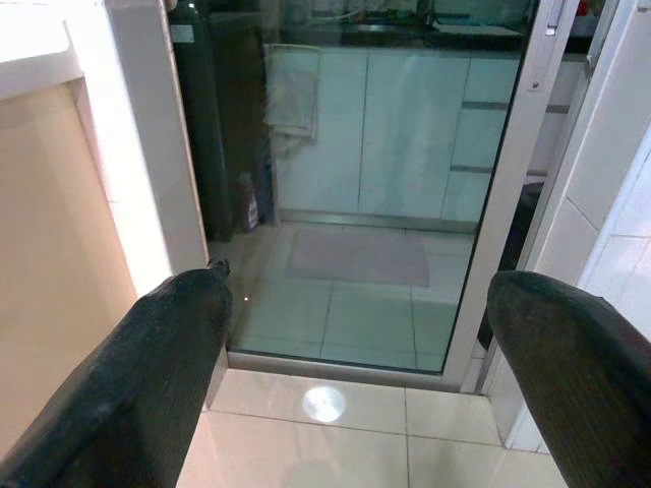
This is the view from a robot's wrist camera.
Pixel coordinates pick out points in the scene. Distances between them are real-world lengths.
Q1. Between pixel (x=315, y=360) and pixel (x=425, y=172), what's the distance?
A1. About 514 millimeters, straight-line.

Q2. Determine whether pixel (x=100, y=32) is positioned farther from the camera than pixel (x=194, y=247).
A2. No

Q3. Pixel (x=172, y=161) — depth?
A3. It's 683 millimeters away.

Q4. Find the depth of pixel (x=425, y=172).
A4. The depth is 784 millimeters.

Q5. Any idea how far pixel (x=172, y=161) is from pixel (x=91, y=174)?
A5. The distance is about 126 millimeters.

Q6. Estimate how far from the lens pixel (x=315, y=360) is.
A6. I'd estimate 997 millimeters.

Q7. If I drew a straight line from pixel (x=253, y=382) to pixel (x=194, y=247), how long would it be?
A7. I get 364 millimeters.

